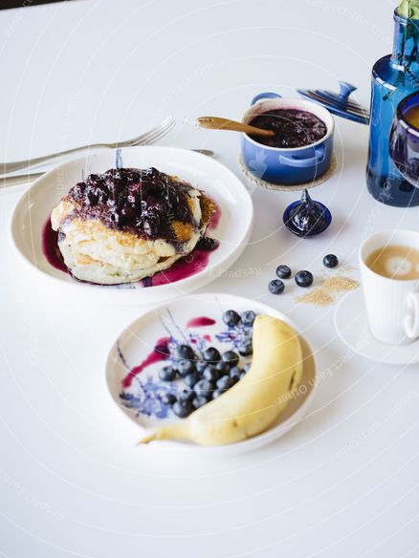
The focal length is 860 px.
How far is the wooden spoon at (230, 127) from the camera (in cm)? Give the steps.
Opposite edges: (196, 121), (273, 133)
Actual size across the view ≈ 12.1 cm
Size in the image = √((273 - 196)² + (133 - 121)²) = 78 px
Distance from the camera = focal length × actual size / size in the image = 860 × 12.1 / 78 = 133.4 cm
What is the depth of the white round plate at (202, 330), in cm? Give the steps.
Opposite edges: (105, 370), (315, 370)
Actual size across the view ≈ 25.3 cm
Size in the image = 315 - 105 = 210 px
Distance from the camera = focal length × actual size / size in the image = 860 × 25.3 / 210 = 103.6 cm
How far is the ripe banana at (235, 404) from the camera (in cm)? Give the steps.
Opposite edges: (266, 315), (145, 444)
Actual size across the view ≈ 19.5 cm
Size in the image = √((266 - 145)² + (444 - 315)²) = 177 px
Distance from the camera = focal length × actual size / size in the image = 860 × 19.5 / 177 = 94.7 cm
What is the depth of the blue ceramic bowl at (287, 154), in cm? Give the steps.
Opposite edges: (240, 140), (334, 140)
Actual size across the view ≈ 14.3 cm
Size in the image = 334 - 240 = 94 px
Distance from the camera = focal length × actual size / size in the image = 860 × 14.3 / 94 = 130.8 cm
